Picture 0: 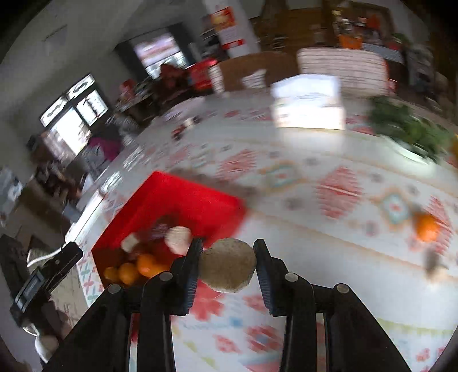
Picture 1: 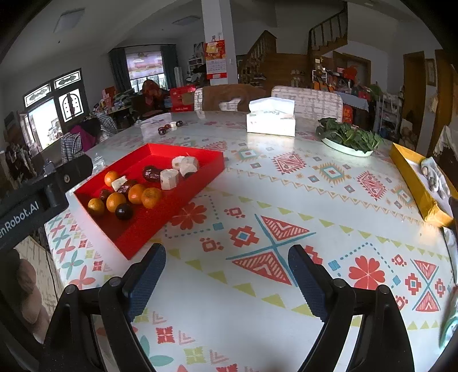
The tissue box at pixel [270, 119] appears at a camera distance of 435 millimeters.
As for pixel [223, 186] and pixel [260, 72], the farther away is pixel [260, 72].
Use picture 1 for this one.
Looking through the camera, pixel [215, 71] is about 2194 millimeters away.
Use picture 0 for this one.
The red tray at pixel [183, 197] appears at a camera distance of 306 millimeters.
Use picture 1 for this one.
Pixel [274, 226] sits 211 millimeters from the camera.
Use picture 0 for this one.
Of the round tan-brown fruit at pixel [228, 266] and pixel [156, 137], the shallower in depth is the round tan-brown fruit at pixel [228, 266].
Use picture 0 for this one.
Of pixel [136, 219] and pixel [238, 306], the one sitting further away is pixel [136, 219].
